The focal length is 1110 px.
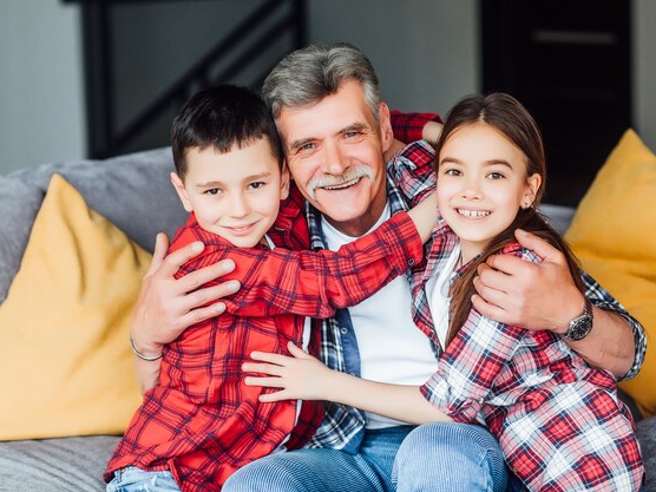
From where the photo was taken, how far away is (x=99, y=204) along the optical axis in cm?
259

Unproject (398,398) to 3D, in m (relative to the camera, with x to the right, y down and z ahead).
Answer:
(0.12, 0.27, 1.94)

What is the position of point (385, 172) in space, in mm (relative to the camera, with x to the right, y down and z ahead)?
(111, -142, 2157)

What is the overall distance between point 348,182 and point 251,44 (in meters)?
4.06

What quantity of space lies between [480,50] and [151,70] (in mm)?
1748

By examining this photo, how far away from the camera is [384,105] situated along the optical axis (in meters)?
2.16

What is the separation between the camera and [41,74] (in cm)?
564

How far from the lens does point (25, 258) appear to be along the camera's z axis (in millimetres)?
2399

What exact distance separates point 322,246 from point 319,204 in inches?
4.1

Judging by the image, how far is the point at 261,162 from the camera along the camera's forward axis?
77.0 inches

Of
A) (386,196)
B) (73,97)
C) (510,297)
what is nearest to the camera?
(510,297)

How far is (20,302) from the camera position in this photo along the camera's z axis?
2337 millimetres

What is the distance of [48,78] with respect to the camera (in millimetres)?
5636

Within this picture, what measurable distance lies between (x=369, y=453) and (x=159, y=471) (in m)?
0.40

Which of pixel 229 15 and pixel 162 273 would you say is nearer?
pixel 162 273

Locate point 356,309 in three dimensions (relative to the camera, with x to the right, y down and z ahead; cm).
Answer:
(6, 12, 212)

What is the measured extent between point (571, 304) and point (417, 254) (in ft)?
0.97

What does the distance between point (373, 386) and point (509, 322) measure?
29 cm

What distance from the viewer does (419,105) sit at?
6121 mm

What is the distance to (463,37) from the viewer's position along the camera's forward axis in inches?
233

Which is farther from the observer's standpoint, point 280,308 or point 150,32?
point 150,32

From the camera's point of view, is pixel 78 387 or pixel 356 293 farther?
pixel 78 387

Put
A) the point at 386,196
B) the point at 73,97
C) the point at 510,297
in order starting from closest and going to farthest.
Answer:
1. the point at 510,297
2. the point at 386,196
3. the point at 73,97
